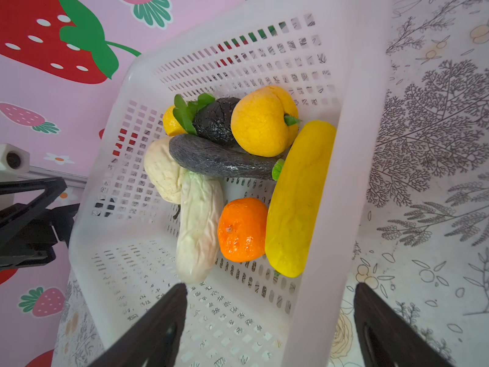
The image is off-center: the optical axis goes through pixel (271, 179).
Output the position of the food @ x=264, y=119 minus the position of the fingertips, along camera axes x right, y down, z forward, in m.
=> (-0.004, -0.097, 0.078)
